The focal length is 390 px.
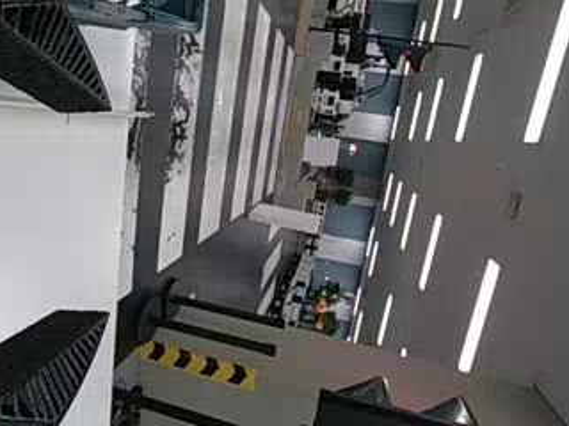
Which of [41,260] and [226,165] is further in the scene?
[226,165]

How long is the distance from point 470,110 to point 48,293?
6280 millimetres

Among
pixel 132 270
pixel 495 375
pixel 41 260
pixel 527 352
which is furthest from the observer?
pixel 495 375

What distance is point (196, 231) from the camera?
3.166 m

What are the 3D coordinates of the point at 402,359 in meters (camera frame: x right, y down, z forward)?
(0.870, 1.094, 2.962)

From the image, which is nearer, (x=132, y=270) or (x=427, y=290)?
(x=132, y=270)

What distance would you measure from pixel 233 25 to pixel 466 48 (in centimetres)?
495.4

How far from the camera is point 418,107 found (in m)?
9.817

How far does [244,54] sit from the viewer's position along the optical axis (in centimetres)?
352.5

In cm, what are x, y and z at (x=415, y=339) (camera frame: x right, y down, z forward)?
(201.6, 198.7, 622.5)

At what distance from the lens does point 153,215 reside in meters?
2.340

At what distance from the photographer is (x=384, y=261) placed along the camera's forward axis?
10.496 meters

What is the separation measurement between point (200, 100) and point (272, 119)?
266.3 cm

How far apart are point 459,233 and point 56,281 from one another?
5.364 metres

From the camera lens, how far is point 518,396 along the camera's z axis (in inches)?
108.60

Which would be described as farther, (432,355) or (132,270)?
(432,355)

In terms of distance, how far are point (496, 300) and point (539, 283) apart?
0.694 m

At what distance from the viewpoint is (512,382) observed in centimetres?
319.1

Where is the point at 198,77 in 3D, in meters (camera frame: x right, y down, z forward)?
(-0.600, -0.943, 2.613)

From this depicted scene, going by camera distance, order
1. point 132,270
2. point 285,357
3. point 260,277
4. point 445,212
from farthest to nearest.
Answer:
1. point 260,277
2. point 445,212
3. point 285,357
4. point 132,270

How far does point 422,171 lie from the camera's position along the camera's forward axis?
8.258m

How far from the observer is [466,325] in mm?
4347

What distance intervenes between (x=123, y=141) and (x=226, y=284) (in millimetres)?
4064
